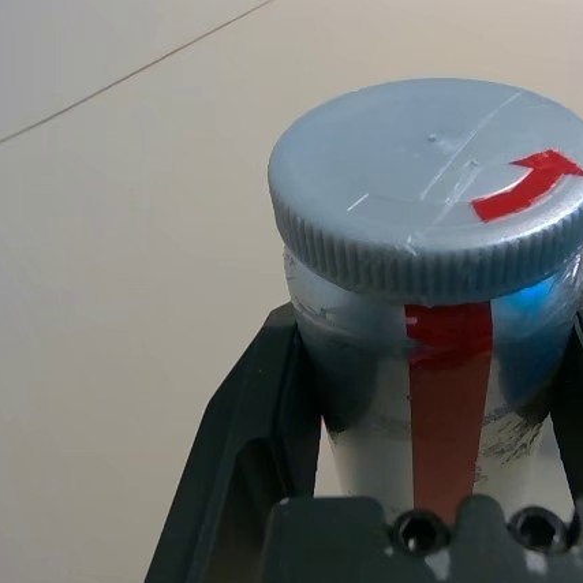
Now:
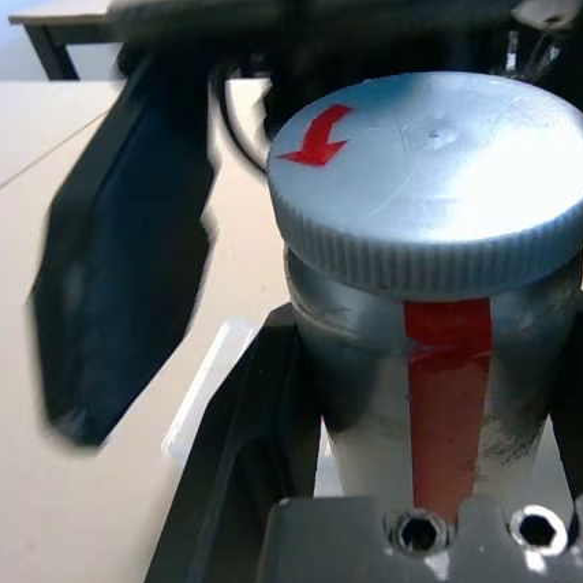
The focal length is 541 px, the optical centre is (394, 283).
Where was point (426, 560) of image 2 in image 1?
on the gripper
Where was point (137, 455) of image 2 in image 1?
hidden
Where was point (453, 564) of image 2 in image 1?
on the gripper
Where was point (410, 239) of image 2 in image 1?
moved
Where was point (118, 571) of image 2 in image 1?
hidden
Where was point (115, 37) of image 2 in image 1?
out of view
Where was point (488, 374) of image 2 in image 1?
on the gripper
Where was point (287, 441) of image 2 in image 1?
on the gripper
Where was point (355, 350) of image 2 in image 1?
on the gripper
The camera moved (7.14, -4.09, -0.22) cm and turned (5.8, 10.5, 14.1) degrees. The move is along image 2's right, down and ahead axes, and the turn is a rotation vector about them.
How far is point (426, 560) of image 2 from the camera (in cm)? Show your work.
In image 1: it moves with the camera, so can't triangulate
Depth: about 6.3 cm
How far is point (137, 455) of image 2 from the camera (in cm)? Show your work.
In image 1: hidden, so can't triangulate
Depth: about 29.0 cm
